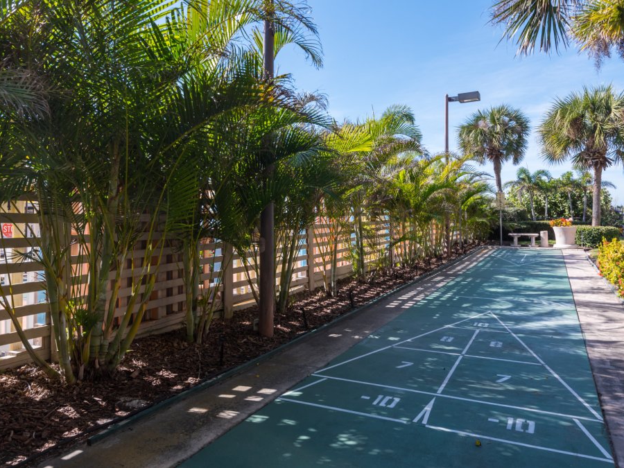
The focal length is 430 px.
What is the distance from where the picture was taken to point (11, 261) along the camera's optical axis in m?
4.17

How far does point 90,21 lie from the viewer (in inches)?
116

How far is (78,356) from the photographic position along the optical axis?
3874 millimetres

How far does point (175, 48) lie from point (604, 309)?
7697 mm

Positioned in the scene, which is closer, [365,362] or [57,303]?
[57,303]

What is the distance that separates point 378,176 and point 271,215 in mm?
3766

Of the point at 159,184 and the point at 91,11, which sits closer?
the point at 91,11

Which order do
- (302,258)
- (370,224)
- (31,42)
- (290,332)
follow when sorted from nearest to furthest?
(31,42) < (290,332) < (302,258) < (370,224)

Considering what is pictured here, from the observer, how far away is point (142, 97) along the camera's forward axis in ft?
11.2

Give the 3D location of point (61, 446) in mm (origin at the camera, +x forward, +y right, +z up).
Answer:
(2971, -1669, -1418)

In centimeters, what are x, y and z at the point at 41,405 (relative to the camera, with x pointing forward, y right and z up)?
(347, -210, -134)

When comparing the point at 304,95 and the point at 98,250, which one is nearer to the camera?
the point at 98,250

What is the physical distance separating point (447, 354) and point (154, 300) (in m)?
3.60

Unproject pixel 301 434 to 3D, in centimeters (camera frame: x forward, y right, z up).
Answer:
(316, -7, -146)

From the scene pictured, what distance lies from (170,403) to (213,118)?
2.42 meters

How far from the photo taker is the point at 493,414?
11.2ft

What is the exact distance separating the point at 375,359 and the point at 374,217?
587 cm

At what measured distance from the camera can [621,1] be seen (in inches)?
312

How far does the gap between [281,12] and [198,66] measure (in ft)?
4.27

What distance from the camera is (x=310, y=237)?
8.61 m

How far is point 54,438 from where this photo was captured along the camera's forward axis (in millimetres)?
3064

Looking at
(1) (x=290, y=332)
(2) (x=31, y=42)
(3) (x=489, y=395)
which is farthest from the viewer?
(1) (x=290, y=332)

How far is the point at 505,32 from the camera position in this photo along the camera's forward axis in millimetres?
6395
